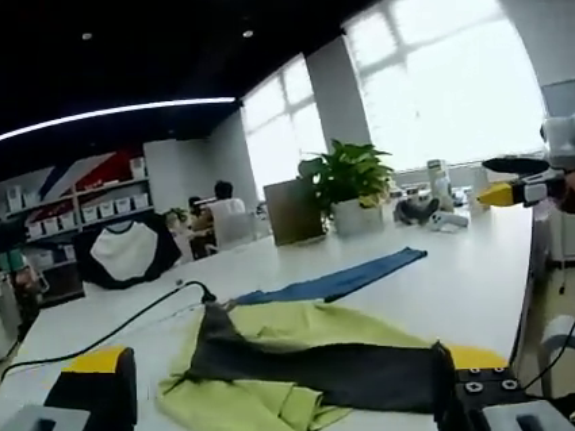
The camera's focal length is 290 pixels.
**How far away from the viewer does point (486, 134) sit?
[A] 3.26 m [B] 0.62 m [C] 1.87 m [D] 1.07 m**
C

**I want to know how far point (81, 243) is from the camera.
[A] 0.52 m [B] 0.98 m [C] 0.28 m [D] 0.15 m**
B

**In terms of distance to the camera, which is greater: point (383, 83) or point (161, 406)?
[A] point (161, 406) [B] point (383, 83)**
B

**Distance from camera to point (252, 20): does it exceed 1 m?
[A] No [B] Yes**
B

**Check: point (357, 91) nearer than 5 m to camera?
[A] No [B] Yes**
B

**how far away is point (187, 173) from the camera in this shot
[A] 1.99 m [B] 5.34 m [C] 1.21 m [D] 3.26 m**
B

